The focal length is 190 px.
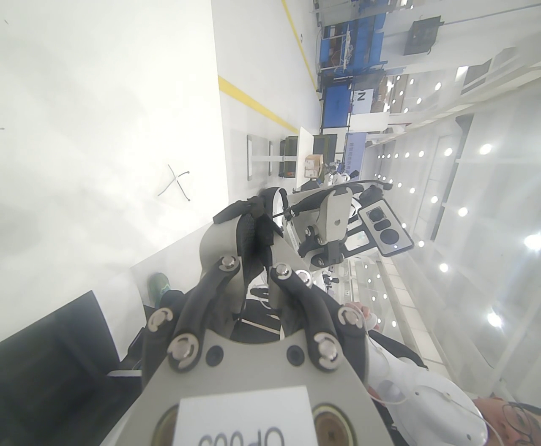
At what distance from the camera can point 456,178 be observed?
4447mm

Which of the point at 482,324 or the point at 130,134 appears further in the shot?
the point at 482,324

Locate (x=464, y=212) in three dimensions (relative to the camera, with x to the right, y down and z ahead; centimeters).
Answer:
(448.2, -20.6, 412.6)

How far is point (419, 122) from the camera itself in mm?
5202

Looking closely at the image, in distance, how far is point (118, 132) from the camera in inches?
12.24

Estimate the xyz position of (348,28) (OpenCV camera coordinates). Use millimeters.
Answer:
(2011, -4378, 4267)

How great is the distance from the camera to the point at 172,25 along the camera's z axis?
378 mm

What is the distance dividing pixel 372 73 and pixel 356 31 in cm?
95.5

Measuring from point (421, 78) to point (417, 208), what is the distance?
11.095 ft

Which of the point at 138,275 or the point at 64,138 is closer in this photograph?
the point at 64,138

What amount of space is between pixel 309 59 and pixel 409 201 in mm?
4806

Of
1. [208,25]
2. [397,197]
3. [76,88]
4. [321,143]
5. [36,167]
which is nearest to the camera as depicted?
[36,167]

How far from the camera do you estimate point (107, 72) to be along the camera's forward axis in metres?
0.288

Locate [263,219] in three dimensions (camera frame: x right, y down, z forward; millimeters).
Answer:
(3, -1, 135)

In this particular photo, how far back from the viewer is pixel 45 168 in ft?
0.784

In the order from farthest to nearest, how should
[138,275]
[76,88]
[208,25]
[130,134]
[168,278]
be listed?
1. [168,278]
2. [138,275]
3. [208,25]
4. [130,134]
5. [76,88]

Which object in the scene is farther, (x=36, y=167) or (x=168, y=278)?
(x=168, y=278)

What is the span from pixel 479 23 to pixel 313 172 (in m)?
5.077

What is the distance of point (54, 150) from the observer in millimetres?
245

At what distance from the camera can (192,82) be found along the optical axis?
1.454 ft

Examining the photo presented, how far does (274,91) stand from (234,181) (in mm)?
1619

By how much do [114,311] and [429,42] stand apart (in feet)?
21.816

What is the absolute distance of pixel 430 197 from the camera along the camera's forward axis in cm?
514.1
